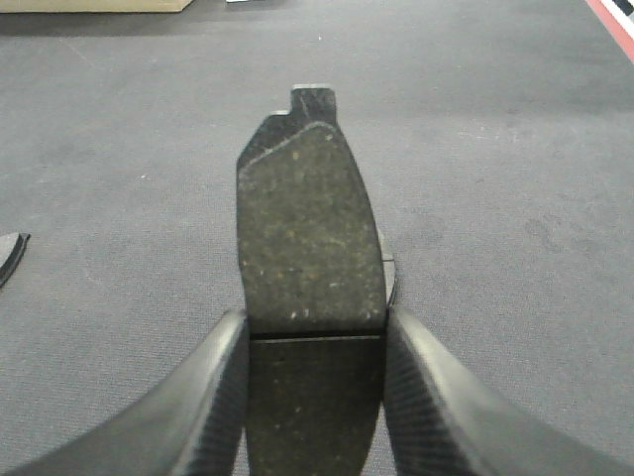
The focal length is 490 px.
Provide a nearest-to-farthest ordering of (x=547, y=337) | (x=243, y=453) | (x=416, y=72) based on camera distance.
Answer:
(x=243, y=453)
(x=547, y=337)
(x=416, y=72)

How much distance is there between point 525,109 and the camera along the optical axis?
615 mm

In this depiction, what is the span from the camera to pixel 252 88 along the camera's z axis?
713 mm

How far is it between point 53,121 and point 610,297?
27.25 inches

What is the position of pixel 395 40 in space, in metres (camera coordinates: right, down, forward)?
(0.128, -0.298, 0.808)

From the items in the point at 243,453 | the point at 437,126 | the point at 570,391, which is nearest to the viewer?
the point at 243,453

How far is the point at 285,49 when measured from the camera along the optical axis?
0.81 metres

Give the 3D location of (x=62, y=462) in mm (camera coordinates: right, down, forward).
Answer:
(-33, 31, 64)

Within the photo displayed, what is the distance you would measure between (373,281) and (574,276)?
358 mm

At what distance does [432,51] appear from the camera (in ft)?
2.51

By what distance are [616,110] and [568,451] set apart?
25.35 inches

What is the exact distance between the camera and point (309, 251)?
0.383 ft

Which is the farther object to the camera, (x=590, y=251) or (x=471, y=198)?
(x=471, y=198)

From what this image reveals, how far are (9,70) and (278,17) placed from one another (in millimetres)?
472

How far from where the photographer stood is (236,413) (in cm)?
10.4

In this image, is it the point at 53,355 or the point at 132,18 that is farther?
the point at 132,18

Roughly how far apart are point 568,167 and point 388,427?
48.9 cm

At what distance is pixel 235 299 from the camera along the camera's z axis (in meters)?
0.42

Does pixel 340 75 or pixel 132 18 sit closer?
pixel 340 75

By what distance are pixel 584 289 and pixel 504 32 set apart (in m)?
0.54

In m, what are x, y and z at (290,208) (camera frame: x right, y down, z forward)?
(-0.006, -0.003, 0.118)

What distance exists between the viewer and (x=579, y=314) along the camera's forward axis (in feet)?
1.26

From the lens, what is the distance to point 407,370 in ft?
0.33
